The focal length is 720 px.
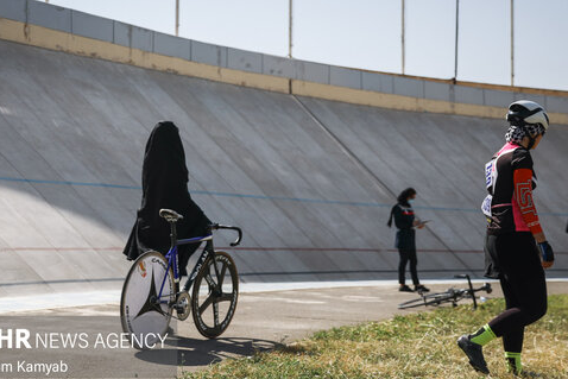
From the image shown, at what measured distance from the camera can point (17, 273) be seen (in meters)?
10.5

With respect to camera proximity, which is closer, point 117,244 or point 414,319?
point 414,319

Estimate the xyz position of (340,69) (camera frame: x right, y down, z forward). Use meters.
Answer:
(1.84, -3.91, 23.57)

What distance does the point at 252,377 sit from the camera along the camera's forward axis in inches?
176

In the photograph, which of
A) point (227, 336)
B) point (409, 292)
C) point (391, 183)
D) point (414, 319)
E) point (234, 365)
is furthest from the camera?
point (391, 183)

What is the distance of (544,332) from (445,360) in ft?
7.09

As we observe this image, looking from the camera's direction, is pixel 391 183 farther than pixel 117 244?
Yes

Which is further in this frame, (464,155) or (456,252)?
(464,155)

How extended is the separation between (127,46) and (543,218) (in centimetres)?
1295

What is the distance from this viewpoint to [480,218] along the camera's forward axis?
20005 millimetres

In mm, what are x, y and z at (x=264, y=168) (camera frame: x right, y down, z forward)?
(-480, -522, 17646)

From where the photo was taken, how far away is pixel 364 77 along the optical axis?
78.5 ft

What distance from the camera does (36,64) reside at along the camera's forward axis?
16.8 meters

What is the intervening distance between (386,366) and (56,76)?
45.1 ft

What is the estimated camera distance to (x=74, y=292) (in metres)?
10.7

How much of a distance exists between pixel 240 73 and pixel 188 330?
15.2m

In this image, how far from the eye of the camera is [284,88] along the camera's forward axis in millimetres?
22219

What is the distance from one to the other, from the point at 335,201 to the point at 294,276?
152 inches

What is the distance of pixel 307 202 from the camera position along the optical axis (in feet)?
56.1

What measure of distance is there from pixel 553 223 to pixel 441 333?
15873 millimetres

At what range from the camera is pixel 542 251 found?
4.77 meters

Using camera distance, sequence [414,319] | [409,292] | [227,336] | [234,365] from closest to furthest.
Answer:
[234,365]
[227,336]
[414,319]
[409,292]

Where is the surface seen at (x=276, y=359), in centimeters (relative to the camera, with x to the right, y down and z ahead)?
(-6, 123, 520)
